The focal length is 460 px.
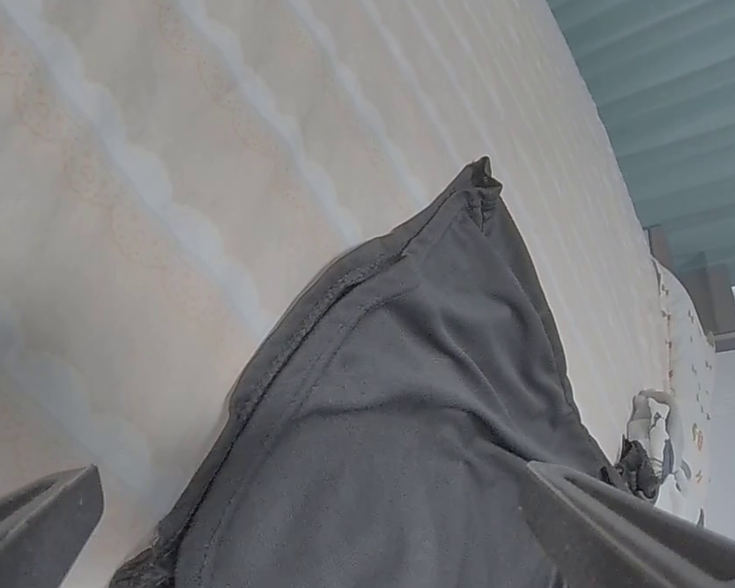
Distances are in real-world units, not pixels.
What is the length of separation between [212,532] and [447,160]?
0.959ft

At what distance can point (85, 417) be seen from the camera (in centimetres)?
12.6

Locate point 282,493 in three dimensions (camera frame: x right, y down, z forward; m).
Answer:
(-0.033, 0.081, 0.176)

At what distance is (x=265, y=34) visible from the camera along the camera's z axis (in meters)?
0.210

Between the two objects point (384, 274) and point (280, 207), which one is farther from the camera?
point (384, 274)

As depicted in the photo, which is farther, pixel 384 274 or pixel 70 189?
pixel 384 274

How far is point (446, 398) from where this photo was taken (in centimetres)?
27.4

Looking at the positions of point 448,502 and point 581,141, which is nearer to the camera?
point 448,502

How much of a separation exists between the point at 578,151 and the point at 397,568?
76.9cm

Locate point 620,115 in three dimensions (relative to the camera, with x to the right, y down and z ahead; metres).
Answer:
(0.888, -0.592, 1.416)

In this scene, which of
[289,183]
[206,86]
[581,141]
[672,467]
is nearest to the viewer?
[206,86]

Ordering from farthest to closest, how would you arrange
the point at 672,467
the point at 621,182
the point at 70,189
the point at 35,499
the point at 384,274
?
the point at 621,182 → the point at 672,467 → the point at 384,274 → the point at 70,189 → the point at 35,499

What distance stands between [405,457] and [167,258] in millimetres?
161

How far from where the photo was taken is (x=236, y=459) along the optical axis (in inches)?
6.35

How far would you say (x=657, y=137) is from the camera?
4.639 feet

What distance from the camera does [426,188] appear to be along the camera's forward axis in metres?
0.308

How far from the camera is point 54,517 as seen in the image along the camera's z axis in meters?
0.071

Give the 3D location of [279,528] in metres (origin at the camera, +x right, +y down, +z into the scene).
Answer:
(-0.033, 0.095, 0.172)

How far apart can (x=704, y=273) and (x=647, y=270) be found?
28.95 inches

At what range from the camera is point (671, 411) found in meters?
0.758

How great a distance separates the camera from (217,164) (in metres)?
0.178

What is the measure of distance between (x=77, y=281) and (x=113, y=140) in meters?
0.054

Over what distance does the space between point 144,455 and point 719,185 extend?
1927mm
